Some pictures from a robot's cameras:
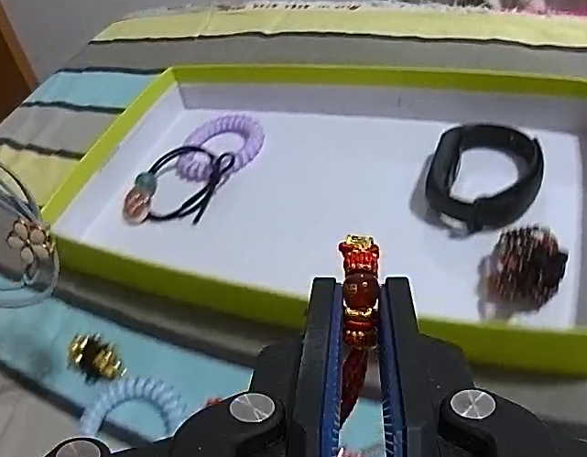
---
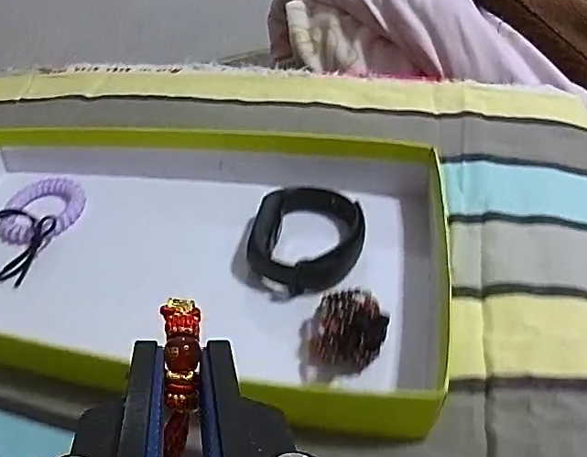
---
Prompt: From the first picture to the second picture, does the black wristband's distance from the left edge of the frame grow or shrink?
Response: Shrink.

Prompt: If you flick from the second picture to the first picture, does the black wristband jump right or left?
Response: Right.

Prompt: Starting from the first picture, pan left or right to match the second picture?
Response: Right.

